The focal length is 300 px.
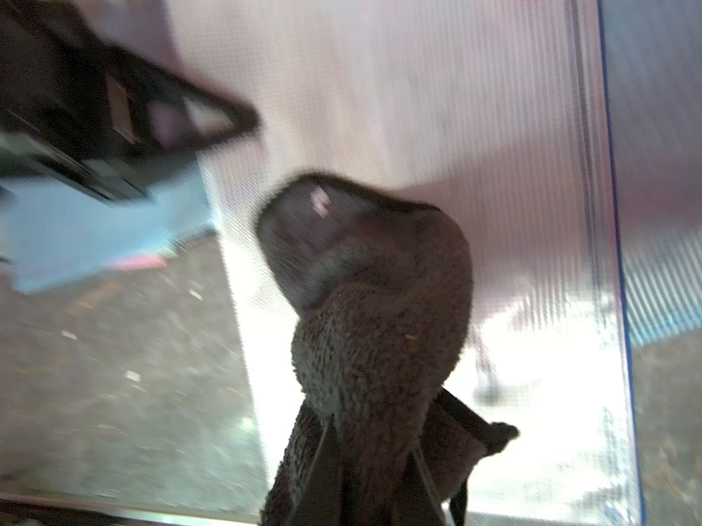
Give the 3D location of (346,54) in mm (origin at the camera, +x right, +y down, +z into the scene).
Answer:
(-2, -125, 188)

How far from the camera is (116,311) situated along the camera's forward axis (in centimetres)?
27.6

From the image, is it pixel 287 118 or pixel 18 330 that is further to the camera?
pixel 18 330

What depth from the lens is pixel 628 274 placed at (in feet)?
0.505

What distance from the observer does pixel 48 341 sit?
1.010 feet

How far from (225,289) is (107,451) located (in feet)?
0.686

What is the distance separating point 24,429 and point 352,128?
1.463ft

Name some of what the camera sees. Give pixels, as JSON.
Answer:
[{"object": "dark cloth", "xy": [375, 309]}]

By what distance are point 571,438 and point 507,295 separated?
0.289 feet

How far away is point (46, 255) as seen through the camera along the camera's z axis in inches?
11.63

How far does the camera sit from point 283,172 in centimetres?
20.8

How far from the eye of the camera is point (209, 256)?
0.238 meters

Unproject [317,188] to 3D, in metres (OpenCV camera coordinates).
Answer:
(-0.021, -0.046, 0.198)

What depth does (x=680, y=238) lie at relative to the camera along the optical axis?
145mm

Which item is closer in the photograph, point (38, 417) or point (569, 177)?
point (569, 177)

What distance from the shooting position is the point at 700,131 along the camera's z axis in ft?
0.455

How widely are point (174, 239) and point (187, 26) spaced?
148mm

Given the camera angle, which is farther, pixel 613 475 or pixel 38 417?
pixel 38 417
